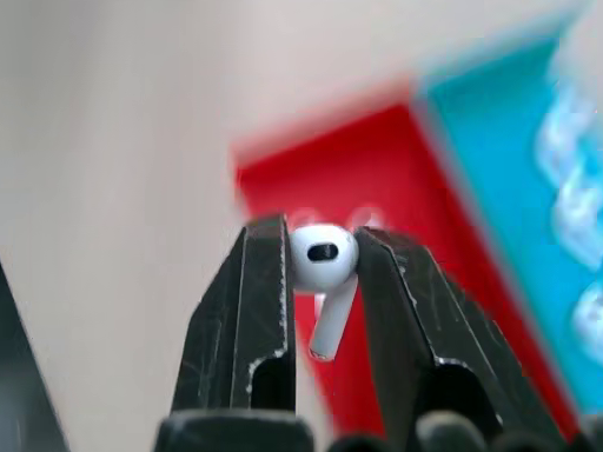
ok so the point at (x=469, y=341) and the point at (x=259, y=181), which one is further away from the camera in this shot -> The point at (x=259, y=181) is more distant.
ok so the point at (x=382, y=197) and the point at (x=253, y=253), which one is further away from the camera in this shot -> The point at (x=382, y=197) is more distant.
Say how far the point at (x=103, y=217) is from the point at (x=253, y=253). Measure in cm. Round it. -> My estimate is 12 cm.
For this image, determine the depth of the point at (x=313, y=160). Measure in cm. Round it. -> Around 17 cm.
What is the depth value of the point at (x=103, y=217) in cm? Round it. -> Close to 18 cm.
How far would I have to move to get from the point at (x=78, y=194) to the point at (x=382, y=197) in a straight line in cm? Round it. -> My estimate is 12 cm.
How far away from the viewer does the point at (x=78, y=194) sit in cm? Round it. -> The camera is 18 cm from the point at (x=78, y=194).
